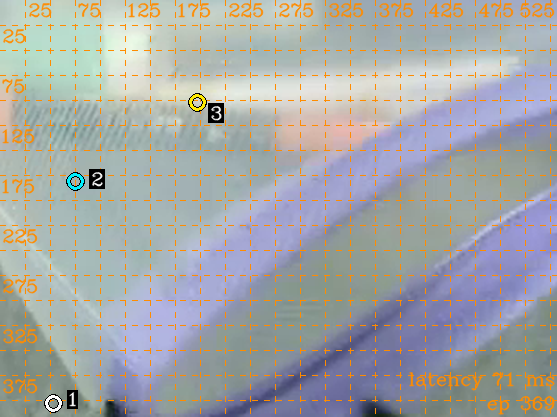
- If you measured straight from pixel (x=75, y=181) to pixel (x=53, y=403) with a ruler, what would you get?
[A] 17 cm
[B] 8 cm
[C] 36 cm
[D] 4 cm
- [B]
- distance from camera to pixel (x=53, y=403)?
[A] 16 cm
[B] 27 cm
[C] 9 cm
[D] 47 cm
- [B]
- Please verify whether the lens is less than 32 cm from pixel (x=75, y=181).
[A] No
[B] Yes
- [B]
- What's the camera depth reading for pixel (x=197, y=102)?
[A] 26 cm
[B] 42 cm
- [A]
